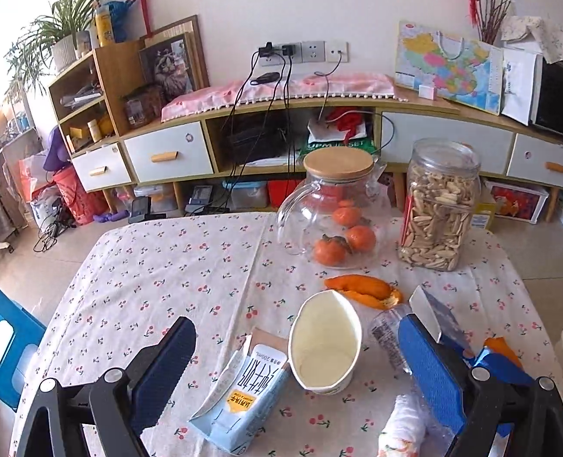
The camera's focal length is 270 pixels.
[request] Order the cherry-print tablecloth seen at [163, 272] and the light blue milk carton seen at [240, 397] by distance to the camera: which is closest? Answer in a sentence.
[reply] Looking at the cherry-print tablecloth seen at [163, 272] and the light blue milk carton seen at [240, 397], what sits nearer the lens is the light blue milk carton.
[request] Camera distance of the tipped white paper cup seen at [325, 345]? Answer in a sentence.
[reply] The camera depth at the tipped white paper cup seen at [325, 345] is 7.1 inches.
[request] which of point [381, 429] and the crumpled tissue wad seen at [399, 445] does the camera see from farther away
Answer in a sentence.
[reply] Of the pair point [381, 429] and the crumpled tissue wad seen at [399, 445], the one farther out is point [381, 429].
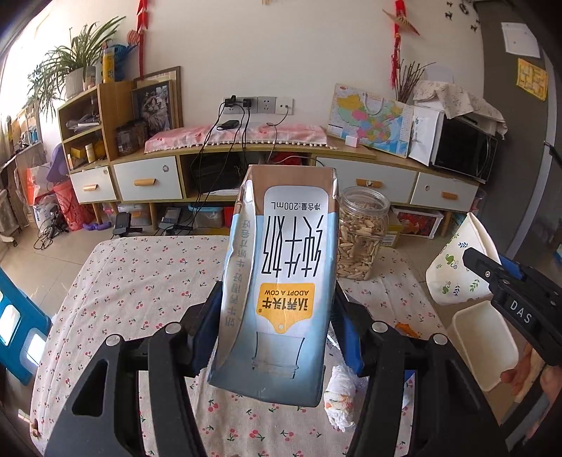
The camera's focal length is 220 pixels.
[request] Order point [95, 223] and the crumpled white tissue seen at [339, 397] by distance to the camera: which is closest? Answer in a sentence.
[reply] Looking at point [95, 223] and the crumpled white tissue seen at [339, 397], what sits nearer the lens is the crumpled white tissue seen at [339, 397].
[request] Camera distance of the cherry-print tablecloth seen at [141, 281]? Answer in a sentence.
[reply] The camera depth at the cherry-print tablecloth seen at [141, 281] is 13.9 inches.
[request] which of point [304, 356] and point [306, 206] does the camera see from farther away
Answer in a sentence.
[reply] Of the pair point [304, 356] and point [306, 206], the one farther out is point [306, 206].
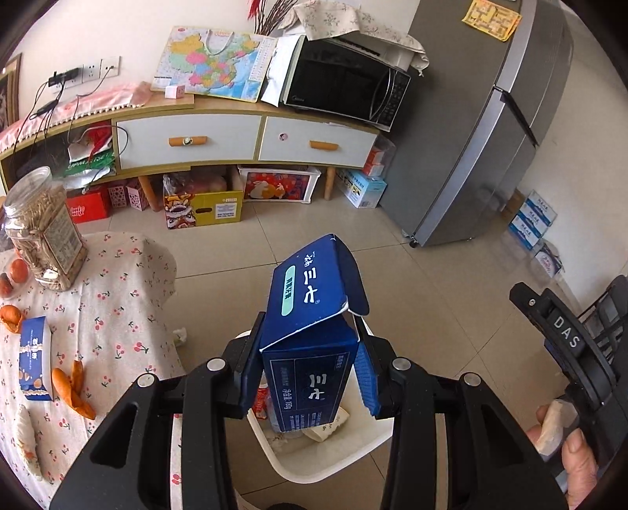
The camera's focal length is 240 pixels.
[request] Order the sideboard seen at [243, 137] and the dark blue carton seen at [310, 345] by distance to the camera: which is closest? Answer in a sentence.
[reply] Looking at the sideboard seen at [243, 137] and the dark blue carton seen at [310, 345], what sits nearer the lens is the dark blue carton.
[request] Camera distance of the cherry-print cloth seen at [114, 314]? Answer in a sentence.
[reply] The camera depth at the cherry-print cloth seen at [114, 314] is 8.6 inches.
[request] which of point [313, 428] and point [428, 290] does the camera see from farther away
Answer in a sentence.
[reply] Of the pair point [313, 428] and point [428, 290], the one farther out is point [428, 290].
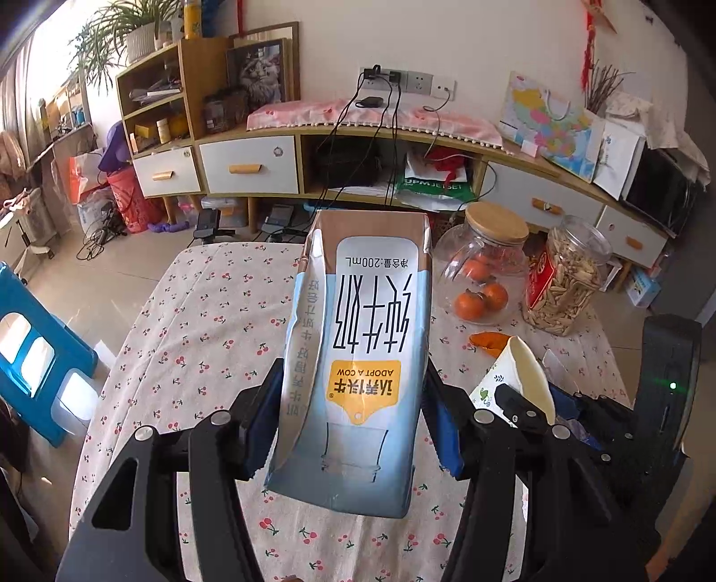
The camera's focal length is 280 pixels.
[request] Order the light blue milk carton seen at [358, 358] and point [478, 190] by distance to the camera: which is closest? Answer in a sentence.
[reply] Looking at the light blue milk carton seen at [358, 358] and point [478, 190], what sits nearer the lens is the light blue milk carton seen at [358, 358].
[request] Camera distance of point [303, 531]? Answer in a sentence.
[reply] The camera depth at point [303, 531] is 6.8 inches.
[request] which of point [129, 414] and point [315, 451] does the camera see from farther away
Answer in a sentence.
[reply] Of the pair point [129, 414] and point [315, 451], the one farther out is point [129, 414].
